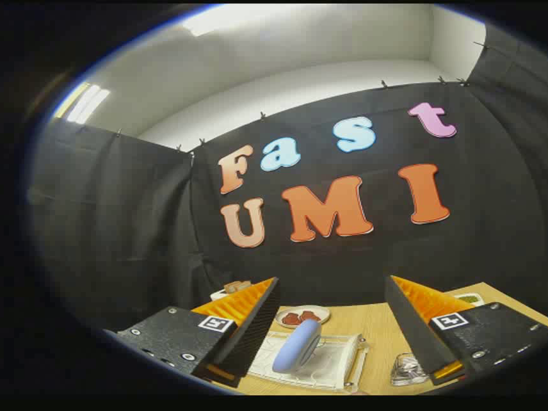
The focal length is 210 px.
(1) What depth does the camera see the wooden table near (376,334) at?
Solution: ~44.7 centimetres
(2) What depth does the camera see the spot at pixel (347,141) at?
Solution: ~78.8 centimetres
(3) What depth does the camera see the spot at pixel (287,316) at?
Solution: ~68.6 centimetres
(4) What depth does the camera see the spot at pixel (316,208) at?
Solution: ~81.9 centimetres
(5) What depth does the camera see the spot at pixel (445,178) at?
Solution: ~57.1 centimetres
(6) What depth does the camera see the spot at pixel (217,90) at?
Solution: ~147.9 centimetres
